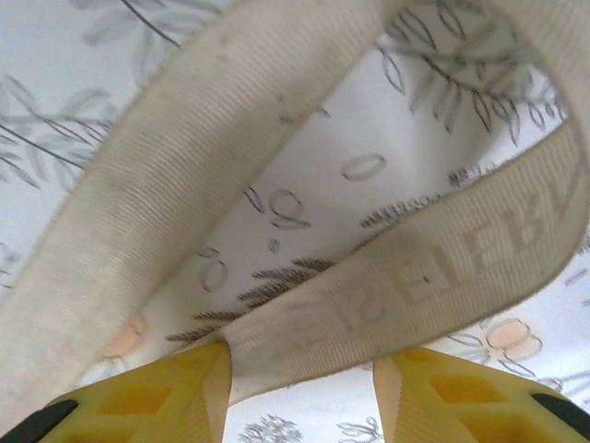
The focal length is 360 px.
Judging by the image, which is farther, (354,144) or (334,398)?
(334,398)

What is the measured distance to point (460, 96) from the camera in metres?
0.06

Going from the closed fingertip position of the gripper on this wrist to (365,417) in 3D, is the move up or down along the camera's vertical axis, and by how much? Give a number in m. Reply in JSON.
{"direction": "down", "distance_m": 0.023}

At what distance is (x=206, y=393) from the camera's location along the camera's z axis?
71 mm

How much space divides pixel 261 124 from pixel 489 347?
8.1 centimetres

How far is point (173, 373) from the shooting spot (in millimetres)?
73

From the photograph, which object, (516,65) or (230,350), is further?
(230,350)

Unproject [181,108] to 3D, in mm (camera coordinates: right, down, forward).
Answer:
(-20, -19, 61)

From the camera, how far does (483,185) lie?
0.07 m

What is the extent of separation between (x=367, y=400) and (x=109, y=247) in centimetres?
8.0

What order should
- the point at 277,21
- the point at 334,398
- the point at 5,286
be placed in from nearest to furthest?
the point at 277,21 < the point at 5,286 < the point at 334,398

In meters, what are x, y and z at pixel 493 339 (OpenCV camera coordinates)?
(0.050, 0.030, 0.092)

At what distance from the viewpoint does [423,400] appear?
0.06 m

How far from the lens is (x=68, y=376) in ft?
0.31

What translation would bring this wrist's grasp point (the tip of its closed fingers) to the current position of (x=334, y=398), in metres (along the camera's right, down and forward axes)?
(0.009, 0.015, 0.009)

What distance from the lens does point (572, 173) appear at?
68mm

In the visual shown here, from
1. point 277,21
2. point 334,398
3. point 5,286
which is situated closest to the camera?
point 277,21

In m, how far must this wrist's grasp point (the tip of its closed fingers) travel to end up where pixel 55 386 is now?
0.07

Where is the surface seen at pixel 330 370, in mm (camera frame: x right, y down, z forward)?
(9, 39, 93)

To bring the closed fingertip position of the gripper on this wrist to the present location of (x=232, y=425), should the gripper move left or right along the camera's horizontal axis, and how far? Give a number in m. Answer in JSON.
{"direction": "left", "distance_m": 0.021}

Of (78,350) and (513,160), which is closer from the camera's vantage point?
(513,160)

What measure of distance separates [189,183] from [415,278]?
0.171ft

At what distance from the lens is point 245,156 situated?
0.07 meters

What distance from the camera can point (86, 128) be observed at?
0.06 metres

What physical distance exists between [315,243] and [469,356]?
56 millimetres
